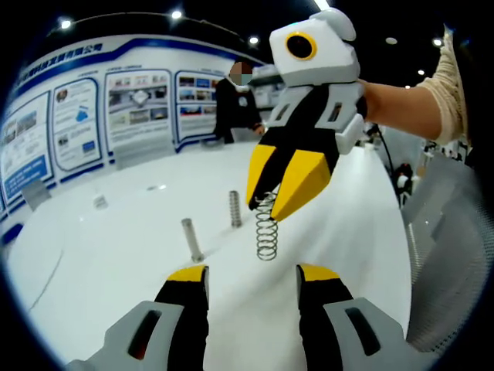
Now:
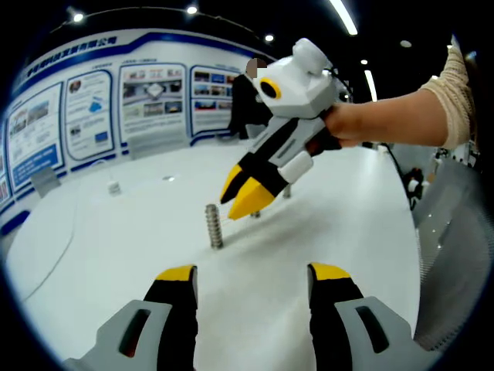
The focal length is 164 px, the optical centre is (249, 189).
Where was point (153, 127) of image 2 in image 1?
[139, 134]
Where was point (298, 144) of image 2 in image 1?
moved
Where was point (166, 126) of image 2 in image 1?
[152, 133]
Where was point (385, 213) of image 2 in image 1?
[374, 211]
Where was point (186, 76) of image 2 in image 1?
[171, 81]
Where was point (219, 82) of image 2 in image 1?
[204, 86]
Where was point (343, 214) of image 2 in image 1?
[330, 215]
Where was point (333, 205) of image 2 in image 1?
[320, 206]
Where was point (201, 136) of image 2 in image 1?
[187, 142]
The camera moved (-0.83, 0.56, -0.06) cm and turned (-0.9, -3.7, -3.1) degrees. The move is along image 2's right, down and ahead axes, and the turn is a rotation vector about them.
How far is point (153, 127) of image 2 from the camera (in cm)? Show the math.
Same point in image 1: (139, 134)
Lens distortion: too large to triangulate
Depth ≈ 168.3 cm
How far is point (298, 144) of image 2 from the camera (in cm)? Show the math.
Same point in image 1: it moved, so can't triangulate
Depth ≈ 14.0 cm
